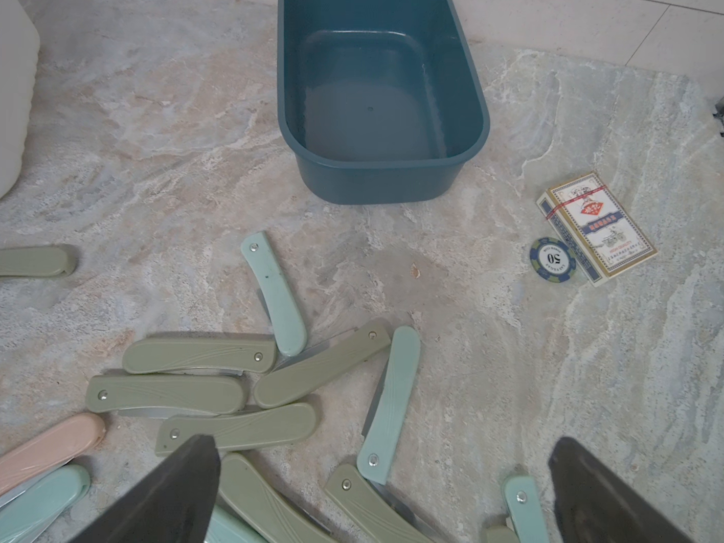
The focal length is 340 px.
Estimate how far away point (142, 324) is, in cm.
25.3
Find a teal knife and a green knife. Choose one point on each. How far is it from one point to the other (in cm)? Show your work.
Teal knife: at (256, 250), depth ≈ 27.7 cm
Green knife: at (284, 424), depth ≈ 23.1 cm
Offset in the image plane ≈ 11.4 cm
Depth offset = 27.7 - 23.1 = 4.6 cm
Straight-line distance = √(offset in the image plane² + depth offset²) = √(11.4² + 4.6²) = 12.3 cm
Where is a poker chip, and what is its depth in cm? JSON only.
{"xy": [553, 263], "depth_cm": 30.0}
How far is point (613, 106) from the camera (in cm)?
39.7
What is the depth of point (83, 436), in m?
0.214
